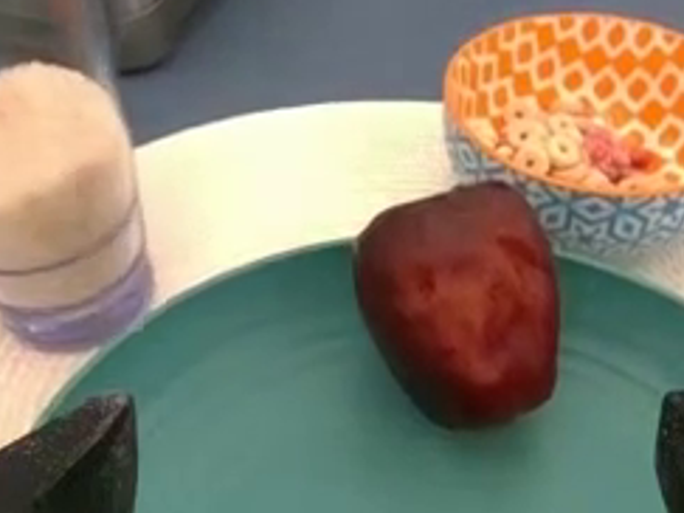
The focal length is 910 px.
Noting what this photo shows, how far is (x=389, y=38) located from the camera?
1.671ft

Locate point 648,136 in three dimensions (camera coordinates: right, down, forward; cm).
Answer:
(13.4, -5.2, 40.7)

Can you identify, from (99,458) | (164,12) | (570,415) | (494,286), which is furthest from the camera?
(164,12)

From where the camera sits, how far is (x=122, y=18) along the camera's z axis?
1.489 ft

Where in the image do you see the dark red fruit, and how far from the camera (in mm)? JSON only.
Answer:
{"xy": [463, 300], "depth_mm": 266}

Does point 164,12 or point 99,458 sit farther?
point 164,12

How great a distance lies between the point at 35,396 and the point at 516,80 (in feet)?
0.793

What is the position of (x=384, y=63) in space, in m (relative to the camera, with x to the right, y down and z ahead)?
(0.022, -0.102, 0.490)

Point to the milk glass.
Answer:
(35, 193)

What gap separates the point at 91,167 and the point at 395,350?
4.39 inches

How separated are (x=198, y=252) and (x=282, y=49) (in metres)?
0.166

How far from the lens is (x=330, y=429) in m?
0.305

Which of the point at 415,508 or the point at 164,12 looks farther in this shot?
the point at 164,12

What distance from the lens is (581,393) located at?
0.311 metres

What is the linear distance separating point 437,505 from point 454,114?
0.483 feet

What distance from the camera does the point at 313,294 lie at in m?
0.323

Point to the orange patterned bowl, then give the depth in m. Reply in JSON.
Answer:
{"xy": [600, 119], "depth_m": 0.416}

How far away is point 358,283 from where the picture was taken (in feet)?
0.945

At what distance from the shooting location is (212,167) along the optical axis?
41.7cm

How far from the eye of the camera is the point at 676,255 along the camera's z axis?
1.223ft
